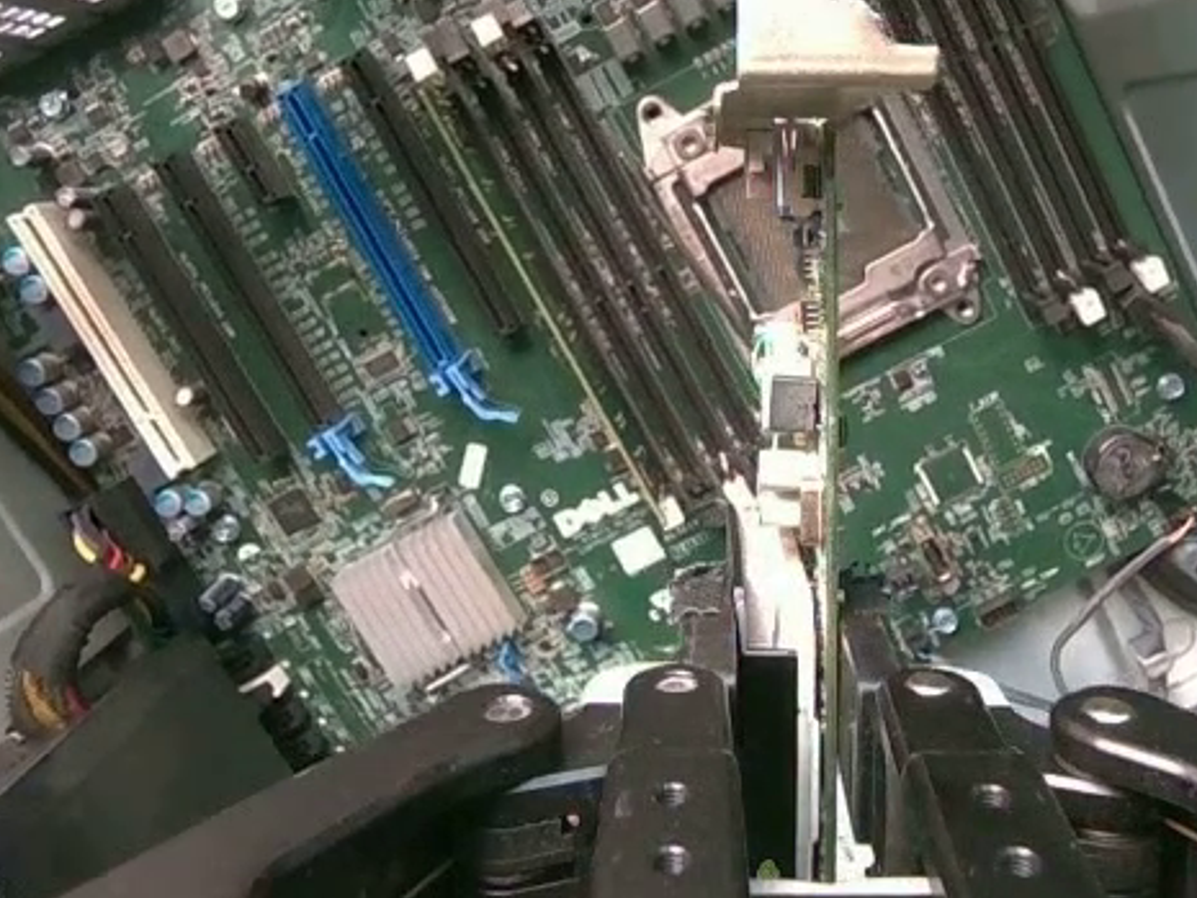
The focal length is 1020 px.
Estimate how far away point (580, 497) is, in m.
0.310
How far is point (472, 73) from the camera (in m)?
0.279
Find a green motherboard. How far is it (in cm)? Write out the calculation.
Location: (1025, 443)
Edges: (194, 559), (1057, 11)
Size in the image = sqrt((1057 - 194)^2 + (559 - 11)^2) = 1022 px
Actual size ≈ 30.7 cm
Depth = focal length * actual size / size in the image = 1020 * 30.7 / 1022 = 30.6 cm
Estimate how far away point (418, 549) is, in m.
0.300
